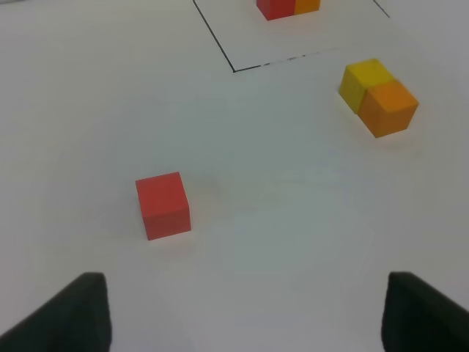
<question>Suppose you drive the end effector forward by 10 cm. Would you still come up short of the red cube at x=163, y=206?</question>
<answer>yes</answer>
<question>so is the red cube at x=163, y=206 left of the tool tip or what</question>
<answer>yes</answer>
